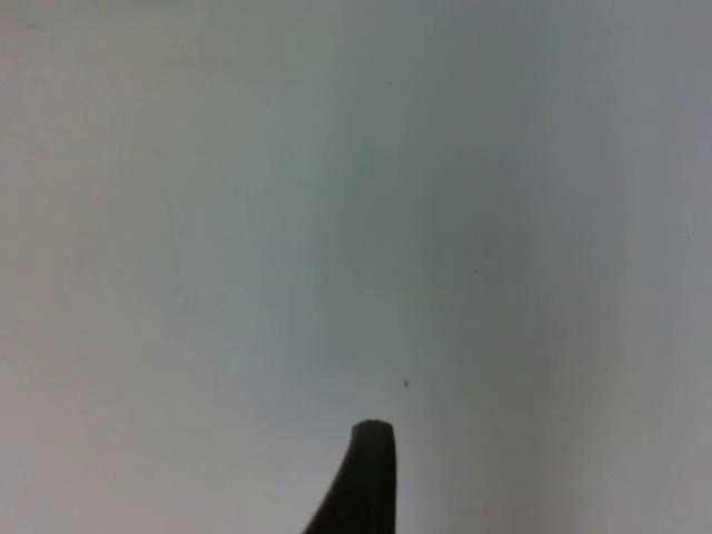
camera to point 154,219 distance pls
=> I'd say 335 millimetres.
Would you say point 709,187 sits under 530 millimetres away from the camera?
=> yes
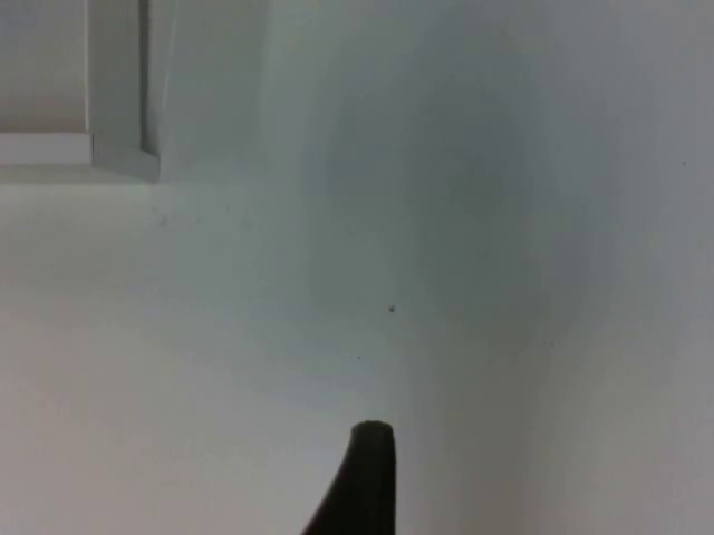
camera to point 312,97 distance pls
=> I'd say 318 millimetres.
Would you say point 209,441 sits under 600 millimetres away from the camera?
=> yes
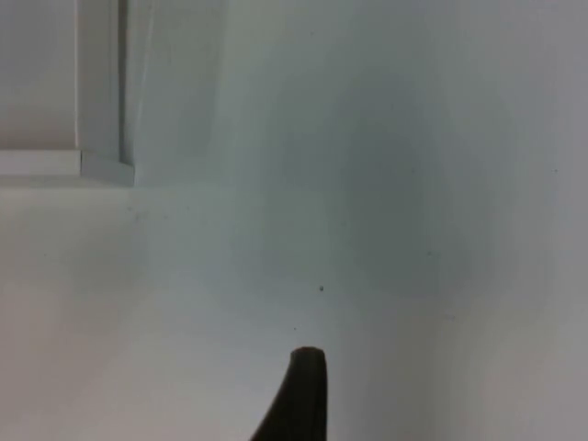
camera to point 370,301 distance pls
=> I'd say 311 millimetres.
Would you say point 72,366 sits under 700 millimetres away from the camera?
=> yes
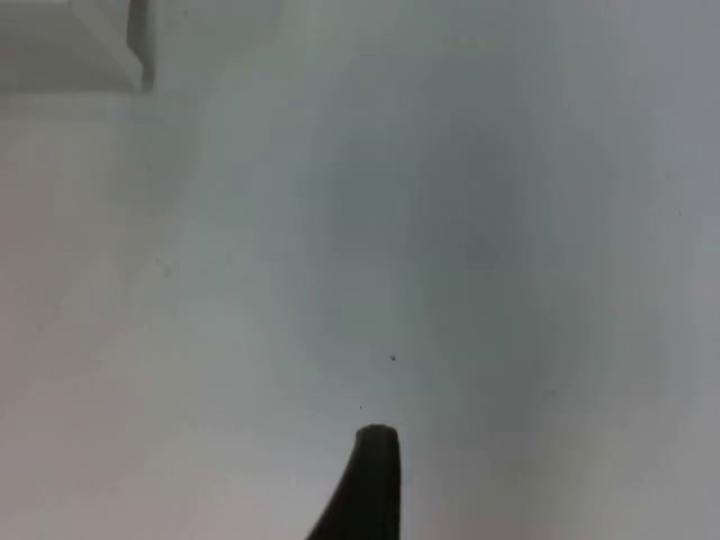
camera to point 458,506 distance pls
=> I'd say 304 millimetres.
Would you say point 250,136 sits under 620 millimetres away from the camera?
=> yes
